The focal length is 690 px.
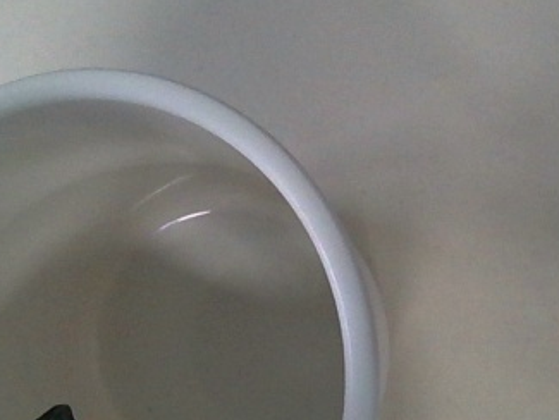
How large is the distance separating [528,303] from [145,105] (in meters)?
0.116

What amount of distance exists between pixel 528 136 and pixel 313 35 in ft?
0.216

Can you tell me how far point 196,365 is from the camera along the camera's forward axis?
7.37 inches

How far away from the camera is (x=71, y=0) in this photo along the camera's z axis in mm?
218

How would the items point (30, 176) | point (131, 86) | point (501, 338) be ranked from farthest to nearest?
1. point (501, 338)
2. point (30, 176)
3. point (131, 86)

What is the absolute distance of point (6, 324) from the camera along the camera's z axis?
145mm

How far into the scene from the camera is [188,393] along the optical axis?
0.610ft

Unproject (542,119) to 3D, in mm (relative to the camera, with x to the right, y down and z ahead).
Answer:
(69, -24, 181)

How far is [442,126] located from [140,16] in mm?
96

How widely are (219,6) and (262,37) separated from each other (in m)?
0.017

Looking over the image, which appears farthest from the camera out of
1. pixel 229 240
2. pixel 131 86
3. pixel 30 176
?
pixel 229 240

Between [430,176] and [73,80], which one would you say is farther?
[430,176]

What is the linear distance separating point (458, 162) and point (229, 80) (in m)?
0.069

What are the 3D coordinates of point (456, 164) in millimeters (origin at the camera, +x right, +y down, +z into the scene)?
(47, -12, 184)

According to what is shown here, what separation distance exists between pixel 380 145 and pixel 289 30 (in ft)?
0.142

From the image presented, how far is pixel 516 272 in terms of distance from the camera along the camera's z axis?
17.5 cm

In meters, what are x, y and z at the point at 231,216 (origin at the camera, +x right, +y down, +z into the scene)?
(-0.013, 0.002, 0.195)

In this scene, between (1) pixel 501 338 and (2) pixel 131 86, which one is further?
(1) pixel 501 338

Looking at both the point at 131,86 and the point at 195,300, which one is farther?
the point at 195,300

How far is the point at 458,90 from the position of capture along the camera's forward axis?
18.7 cm

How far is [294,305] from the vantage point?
0.608ft

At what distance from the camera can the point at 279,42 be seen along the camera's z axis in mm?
201

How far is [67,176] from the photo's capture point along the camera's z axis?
5.58 inches
